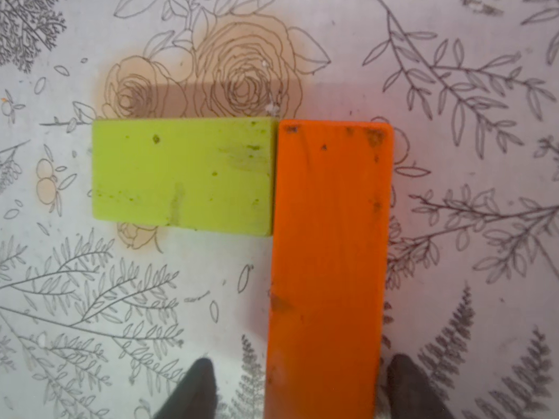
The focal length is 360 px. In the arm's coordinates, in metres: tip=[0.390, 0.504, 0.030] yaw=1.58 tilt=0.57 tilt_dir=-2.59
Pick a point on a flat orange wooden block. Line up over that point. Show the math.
Flat orange wooden block: at (325, 280)
Spot straight below the gripper: (302, 381)
Error right in the image ≈ 0.008 m
Error up in the image ≈ 0.028 m
Image right, in the arm's axes = (cos(yaw), sin(yaw)) = (cos(1.58), sin(1.58)) = (-0.009, 1.000)
Image up, in the arm's axes = (-sin(yaw), cos(yaw)) = (-1.000, -0.009)
Move = error right × image right + error up × image up = 0.008 × (-0.009, 1.000) + 0.028 × (-1.000, -0.009) = (-0.028, 0.008) m
Target = tip + move = (0.390, 0.504) + (-0.028, 0.008) = (0.362, 0.512) m
Length of the move = √((-0.028)² + 0.008²) = 0.029 m
Already lined up (within 0.02 m)? 0.029 ≥ 0.02, so no
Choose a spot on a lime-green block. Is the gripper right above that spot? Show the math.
Lime-green block: at (184, 175)
Spot straight below the gripper: (302, 381)
Error right in the image ≈ -0.034 m
Error up in the image ≈ 0.051 m
Image right, in the arm's axes = (cos(yaw), sin(yaw)) = (cos(1.58), sin(1.58)) = (-0.009, 1.000)
Image up, in the arm's axes = (-sin(yaw), cos(yaw)) = (-1.000, -0.009)
Move = error right × image right + error up × image up = -0.034 × (-0.009, 1.000) + 0.051 × (-1.000, -0.009) = (-0.051, -0.034) m
Target = tip + move = (0.390, 0.504) + (-0.051, -0.034) = (0.339, 0.470) m
Length of the move = √((-0.051)² + (-0.034)²) = 0.061 m
Lined up (within 0.02 m)? 0.061 ≥ 0.02, so no
